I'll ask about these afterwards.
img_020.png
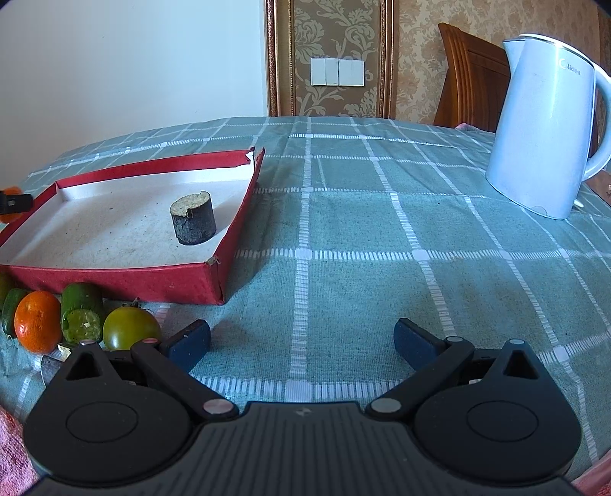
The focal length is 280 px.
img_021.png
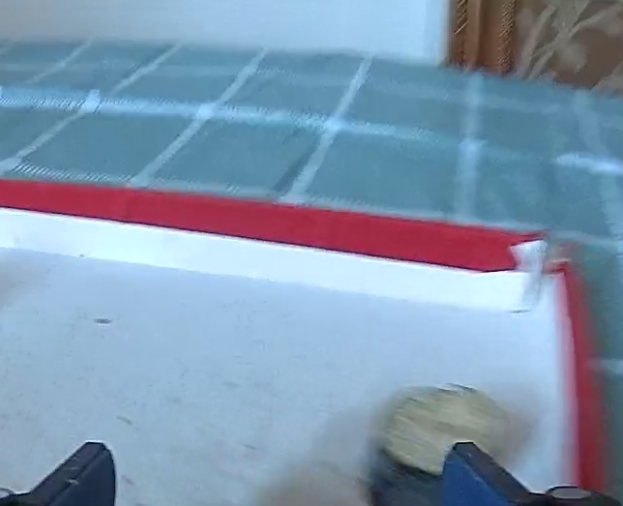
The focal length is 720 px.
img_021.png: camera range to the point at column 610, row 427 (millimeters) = 243
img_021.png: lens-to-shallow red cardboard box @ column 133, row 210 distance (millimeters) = 314
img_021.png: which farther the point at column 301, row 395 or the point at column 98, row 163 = point at column 98, row 163
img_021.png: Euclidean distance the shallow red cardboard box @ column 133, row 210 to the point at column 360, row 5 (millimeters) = 630
